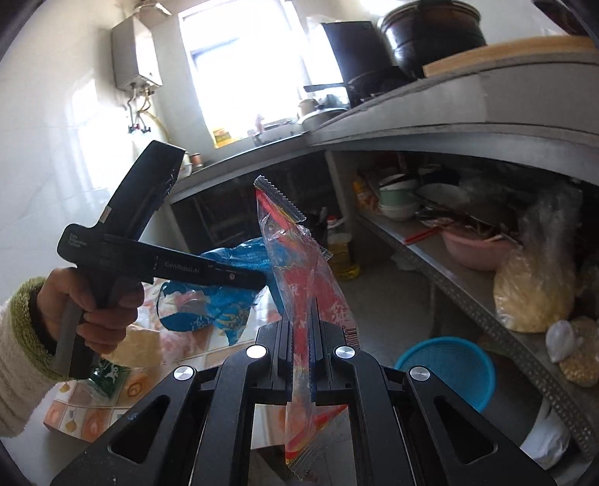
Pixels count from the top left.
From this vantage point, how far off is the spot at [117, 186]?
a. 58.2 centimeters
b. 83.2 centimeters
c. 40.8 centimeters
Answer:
b.
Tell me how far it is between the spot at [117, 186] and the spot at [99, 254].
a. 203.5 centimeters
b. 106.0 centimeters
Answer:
b.
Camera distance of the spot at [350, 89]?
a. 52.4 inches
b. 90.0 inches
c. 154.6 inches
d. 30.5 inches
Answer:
d.
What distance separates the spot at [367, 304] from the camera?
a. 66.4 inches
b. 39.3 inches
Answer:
b.
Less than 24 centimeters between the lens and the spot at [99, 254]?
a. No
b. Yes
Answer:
b.
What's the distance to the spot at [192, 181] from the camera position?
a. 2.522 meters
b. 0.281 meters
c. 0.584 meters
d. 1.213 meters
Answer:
d.
